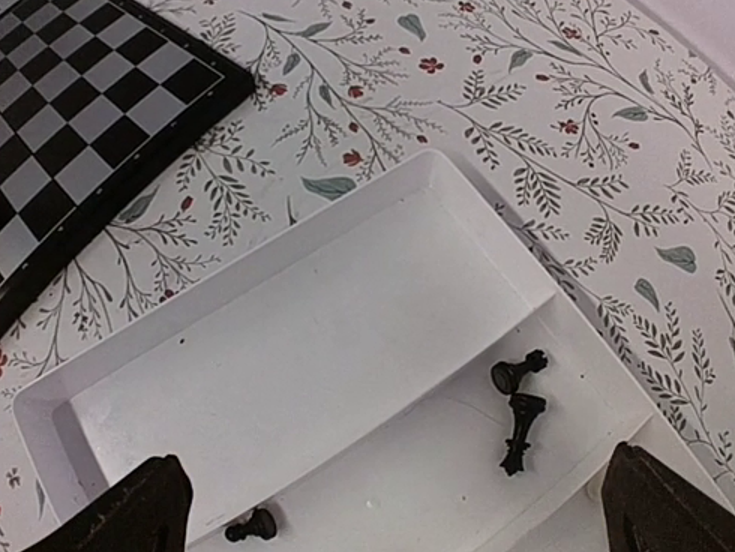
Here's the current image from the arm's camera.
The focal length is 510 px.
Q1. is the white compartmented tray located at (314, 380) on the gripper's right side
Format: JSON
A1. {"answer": false}

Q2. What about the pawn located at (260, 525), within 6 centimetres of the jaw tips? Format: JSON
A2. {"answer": false}

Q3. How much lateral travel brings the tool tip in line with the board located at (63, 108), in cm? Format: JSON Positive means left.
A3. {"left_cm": 22.6}

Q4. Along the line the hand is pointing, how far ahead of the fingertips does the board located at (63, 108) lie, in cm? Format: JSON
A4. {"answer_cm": 24.6}

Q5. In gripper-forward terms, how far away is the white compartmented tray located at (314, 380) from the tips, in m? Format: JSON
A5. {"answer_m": 0.128}

